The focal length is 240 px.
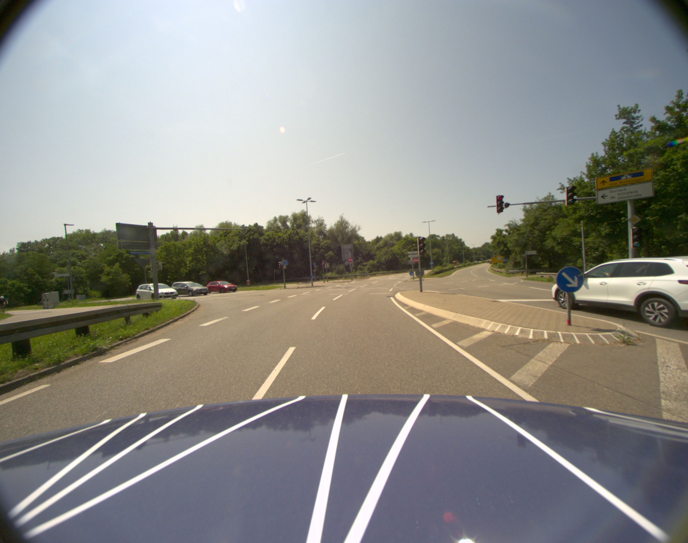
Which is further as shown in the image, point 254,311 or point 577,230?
point 577,230

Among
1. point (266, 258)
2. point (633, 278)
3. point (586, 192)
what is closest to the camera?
point (633, 278)

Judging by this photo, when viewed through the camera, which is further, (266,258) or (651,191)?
(266,258)

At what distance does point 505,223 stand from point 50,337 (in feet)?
148

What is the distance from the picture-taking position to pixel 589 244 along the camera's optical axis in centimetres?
2288

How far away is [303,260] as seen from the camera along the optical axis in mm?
52848

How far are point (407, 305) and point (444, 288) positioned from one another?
29.6 feet

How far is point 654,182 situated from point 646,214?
2168mm

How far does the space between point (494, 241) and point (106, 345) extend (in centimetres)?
5880

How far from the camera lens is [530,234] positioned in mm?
32989

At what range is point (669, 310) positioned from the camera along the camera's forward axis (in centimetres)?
545

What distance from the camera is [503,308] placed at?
847 centimetres

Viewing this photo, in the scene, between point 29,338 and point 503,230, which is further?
point 503,230

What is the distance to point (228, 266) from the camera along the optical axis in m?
53.2

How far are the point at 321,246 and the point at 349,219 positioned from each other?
1961 centimetres

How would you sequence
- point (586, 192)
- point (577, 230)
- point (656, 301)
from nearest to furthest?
point (656, 301), point (586, 192), point (577, 230)

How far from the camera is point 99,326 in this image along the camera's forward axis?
5.50 metres

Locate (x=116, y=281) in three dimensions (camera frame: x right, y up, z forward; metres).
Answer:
(-51.86, -1.65, 54.71)

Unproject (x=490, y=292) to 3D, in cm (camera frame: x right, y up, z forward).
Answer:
(876, -112, 1454)

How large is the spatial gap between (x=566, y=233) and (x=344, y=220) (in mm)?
55357

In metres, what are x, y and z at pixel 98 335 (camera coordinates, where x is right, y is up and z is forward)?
(-6.15, -1.52, 6.01)

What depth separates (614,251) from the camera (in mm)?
19942

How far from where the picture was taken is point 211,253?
4776 centimetres
